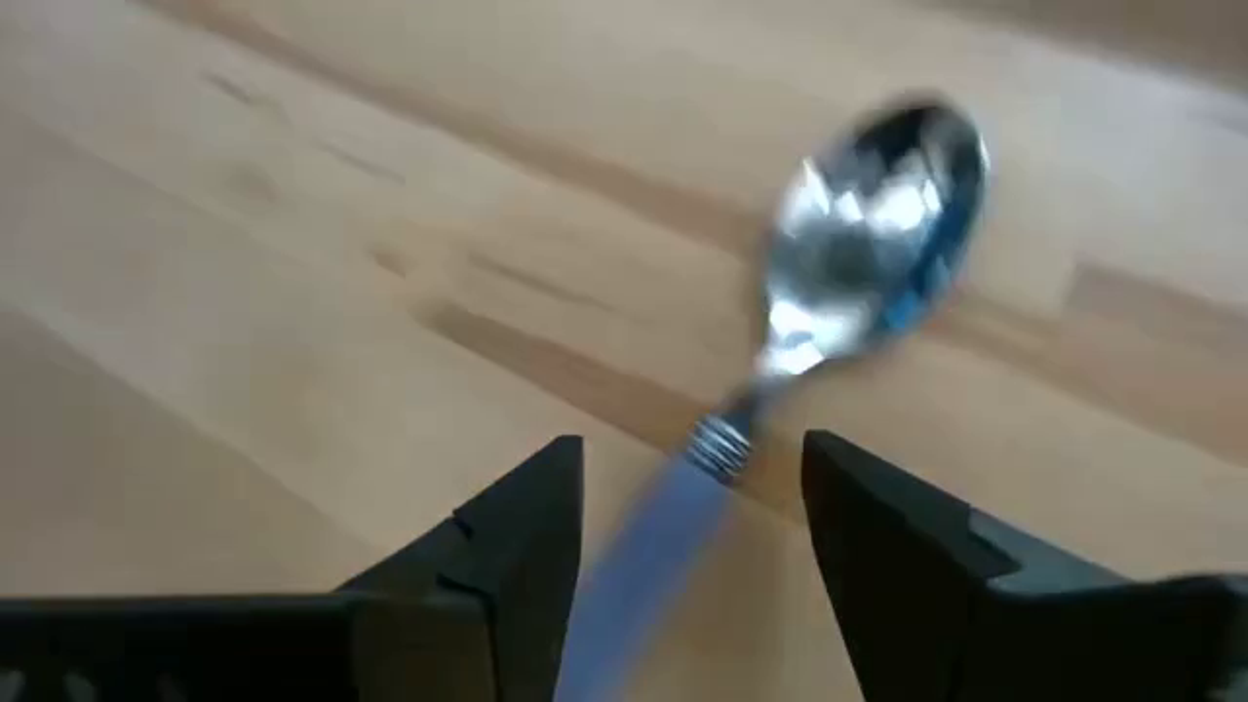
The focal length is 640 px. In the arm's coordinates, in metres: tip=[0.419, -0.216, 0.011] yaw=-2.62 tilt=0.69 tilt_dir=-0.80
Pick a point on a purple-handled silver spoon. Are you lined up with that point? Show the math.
Purple-handled silver spoon: at (858, 217)
Where the gripper would land if lowered vertically: (704, 469)
Error right in the image: about 0.031 m
Error up in the image: about 0.047 m
Image right, in the arm's axes = (cos(yaw), sin(yaw)) = (cos(-2.62), sin(-2.62)) = (-0.867, -0.498)
Image up, in the arm's axes = (-sin(yaw), cos(yaw)) = (0.498, -0.867)
Move = error right * image right + error up * image up = 0.031 * (-0.867, -0.498) + 0.047 * (0.498, -0.867) = (-0.003, -0.056) m
Target = tip + move = (0.419, -0.216) + (-0.003, -0.056) = (0.416, -0.272) m
Distance to move = sqrt((-0.003)^2 + (-0.056)^2) = 0.056 m
Lined up (within 0.02 m)? 0.056 >= 0.02, so no
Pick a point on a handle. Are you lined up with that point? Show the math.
Handle: at (683, 496)
Where the gripper would land if lowered vertically: (704, 469)
Error right in the image: about -0.004 m
Error up in the image: about -0.005 m
Image right, in the arm's axes = (cos(yaw), sin(yaw)) = (cos(-2.62), sin(-2.62)) = (-0.867, -0.498)
Image up, in the arm's axes = (-sin(yaw), cos(yaw)) = (0.498, -0.867)
Move = error right * image right + error up * image up = -0.004 * (-0.867, -0.498) + (-0.005) * (0.498, -0.867) = (0.001, 0.006) m
Target = tip + move = (0.419, -0.216) + (0.001, 0.006) = (0.420, -0.210) m
Distance to move = sqrt(0.001^2 + 0.006^2) = 0.006 m
Lined up (within 0.02 m)? 0.006 < 0.02, so yes
